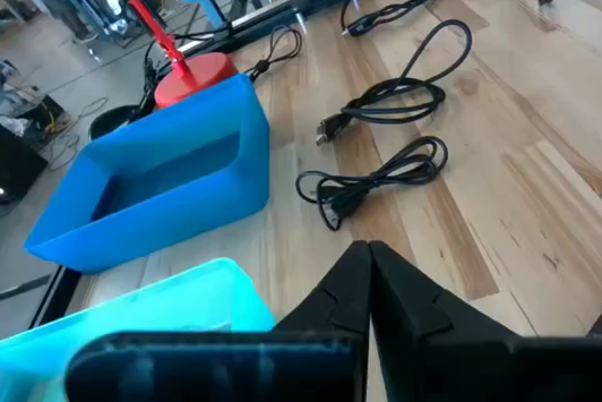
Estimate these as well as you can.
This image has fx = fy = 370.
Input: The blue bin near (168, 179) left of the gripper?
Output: yep
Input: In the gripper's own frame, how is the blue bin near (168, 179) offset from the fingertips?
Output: 9.3 in left, 3.2 in down, 14.5 in forward
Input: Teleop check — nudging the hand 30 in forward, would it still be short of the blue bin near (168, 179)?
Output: nope
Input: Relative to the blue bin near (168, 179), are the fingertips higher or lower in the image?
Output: lower
